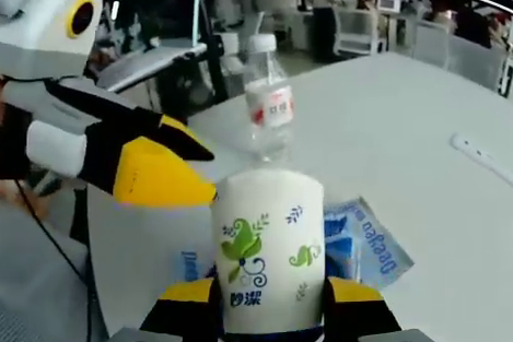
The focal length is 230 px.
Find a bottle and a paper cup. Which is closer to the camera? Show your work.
Bottle: at (268, 90), depth ≈ 25.9 cm
Paper cup: at (266, 210), depth ≈ 11.1 cm
Comparison: 11.1 < 25.9
Answer: paper cup
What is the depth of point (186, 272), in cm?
19.6
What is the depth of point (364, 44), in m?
1.982
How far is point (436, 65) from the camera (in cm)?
68.8
